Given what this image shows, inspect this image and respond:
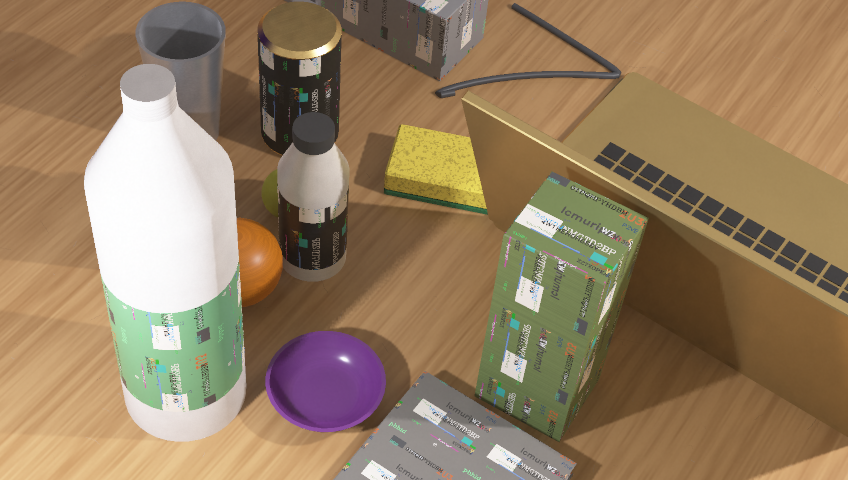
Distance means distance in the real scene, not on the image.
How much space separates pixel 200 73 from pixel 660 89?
16.21 inches

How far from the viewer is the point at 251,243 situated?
0.999 m

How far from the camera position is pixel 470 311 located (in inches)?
41.34

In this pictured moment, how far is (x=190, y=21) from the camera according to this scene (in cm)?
109.3

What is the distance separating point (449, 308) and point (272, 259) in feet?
0.475

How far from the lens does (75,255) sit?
41.65 inches

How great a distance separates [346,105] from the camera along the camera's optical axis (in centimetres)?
118.1

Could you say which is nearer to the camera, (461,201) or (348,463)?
(348,463)

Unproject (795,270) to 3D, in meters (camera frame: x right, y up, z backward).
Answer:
(0.297, -0.024, -1.083)

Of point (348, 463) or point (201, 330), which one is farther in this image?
point (348, 463)

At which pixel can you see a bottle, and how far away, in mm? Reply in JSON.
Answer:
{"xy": [169, 262], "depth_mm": 802}

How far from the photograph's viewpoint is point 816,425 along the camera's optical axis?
3.299 ft

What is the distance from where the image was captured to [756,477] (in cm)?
97.4

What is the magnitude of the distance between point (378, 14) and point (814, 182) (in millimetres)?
403

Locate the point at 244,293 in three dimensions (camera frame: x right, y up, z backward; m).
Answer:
(-0.133, -0.040, -1.000)

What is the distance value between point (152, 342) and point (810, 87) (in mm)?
676

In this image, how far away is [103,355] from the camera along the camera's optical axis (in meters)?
1.001
